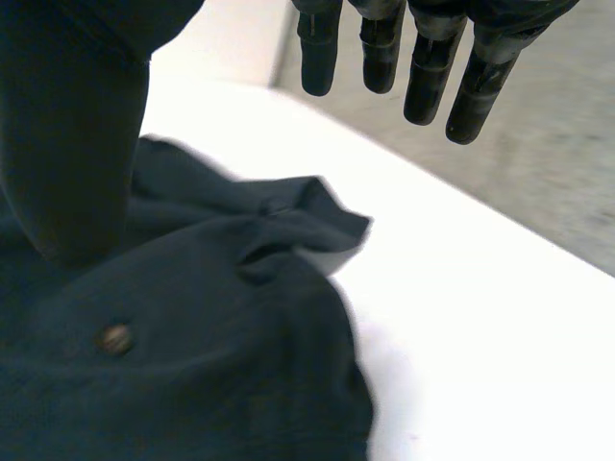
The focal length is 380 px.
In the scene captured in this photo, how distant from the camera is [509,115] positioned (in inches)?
24.73

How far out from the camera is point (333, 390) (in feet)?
0.742

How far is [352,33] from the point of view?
811mm

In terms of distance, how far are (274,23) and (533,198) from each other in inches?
26.89

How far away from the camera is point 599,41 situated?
0.532 m

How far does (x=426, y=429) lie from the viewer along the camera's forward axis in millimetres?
242

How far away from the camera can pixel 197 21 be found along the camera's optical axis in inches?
29.96

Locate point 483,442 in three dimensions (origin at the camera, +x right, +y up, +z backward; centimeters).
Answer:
(11.7, -14.1, -24.5)

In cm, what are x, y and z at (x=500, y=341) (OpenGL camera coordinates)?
(17.8, -10.4, -34.1)

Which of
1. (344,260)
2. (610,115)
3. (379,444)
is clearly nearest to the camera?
(379,444)

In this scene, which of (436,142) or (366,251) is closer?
(366,251)

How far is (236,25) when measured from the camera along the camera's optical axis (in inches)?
32.57

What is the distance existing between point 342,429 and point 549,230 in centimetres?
56.6

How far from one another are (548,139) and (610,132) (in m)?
0.078

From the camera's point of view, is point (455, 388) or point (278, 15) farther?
point (278, 15)

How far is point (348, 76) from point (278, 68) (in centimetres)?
22.5

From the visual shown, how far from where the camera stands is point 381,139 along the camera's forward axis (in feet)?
2.656

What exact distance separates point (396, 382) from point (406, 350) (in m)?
0.037

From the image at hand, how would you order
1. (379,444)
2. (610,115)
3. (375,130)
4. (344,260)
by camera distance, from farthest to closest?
(375,130) → (610,115) → (344,260) → (379,444)

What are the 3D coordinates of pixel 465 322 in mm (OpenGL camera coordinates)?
(149, -88, -348)

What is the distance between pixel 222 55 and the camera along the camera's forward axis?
84.1 centimetres

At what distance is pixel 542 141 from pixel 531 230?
5.73 inches

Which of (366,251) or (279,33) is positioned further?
(279,33)
